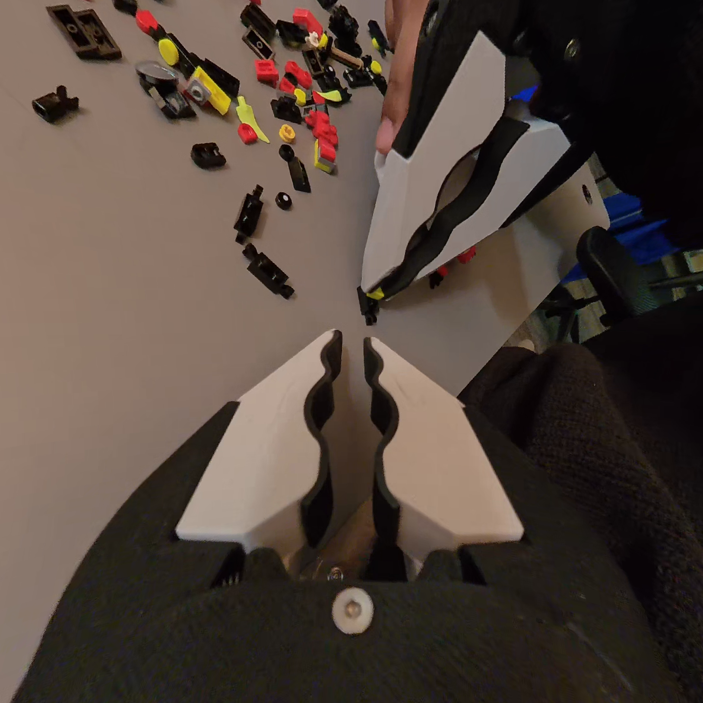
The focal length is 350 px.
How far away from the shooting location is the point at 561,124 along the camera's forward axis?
0.470 ft

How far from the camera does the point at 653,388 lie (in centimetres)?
21.3

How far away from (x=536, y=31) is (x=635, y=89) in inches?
2.09

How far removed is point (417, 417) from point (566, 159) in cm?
13.9

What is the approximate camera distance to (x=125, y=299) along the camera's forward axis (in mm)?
126

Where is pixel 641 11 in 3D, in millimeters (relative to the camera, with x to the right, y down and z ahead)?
(95, -111, 121)

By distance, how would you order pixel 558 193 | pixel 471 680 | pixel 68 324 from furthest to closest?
pixel 558 193 → pixel 68 324 → pixel 471 680

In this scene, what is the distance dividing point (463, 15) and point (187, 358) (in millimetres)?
143

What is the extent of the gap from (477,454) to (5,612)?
128 mm

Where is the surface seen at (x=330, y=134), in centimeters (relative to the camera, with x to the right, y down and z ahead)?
(-1.2, -12.2, 20.9)

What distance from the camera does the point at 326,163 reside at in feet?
0.653

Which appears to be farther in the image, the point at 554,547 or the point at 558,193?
the point at 558,193

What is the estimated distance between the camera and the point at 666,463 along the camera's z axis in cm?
17.4

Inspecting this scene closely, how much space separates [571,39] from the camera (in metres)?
0.121

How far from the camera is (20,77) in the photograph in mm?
127

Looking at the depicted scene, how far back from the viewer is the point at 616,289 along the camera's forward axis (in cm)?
33.3

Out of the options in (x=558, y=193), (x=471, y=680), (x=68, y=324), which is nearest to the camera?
(x=471, y=680)

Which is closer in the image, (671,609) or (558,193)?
(671,609)

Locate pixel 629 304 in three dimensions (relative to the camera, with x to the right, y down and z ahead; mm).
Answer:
(269, -43, 334)

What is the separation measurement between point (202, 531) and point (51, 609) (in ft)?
0.240

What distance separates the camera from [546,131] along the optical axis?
5.61 inches

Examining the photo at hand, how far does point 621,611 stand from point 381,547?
131 millimetres

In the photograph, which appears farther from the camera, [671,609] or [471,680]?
[671,609]
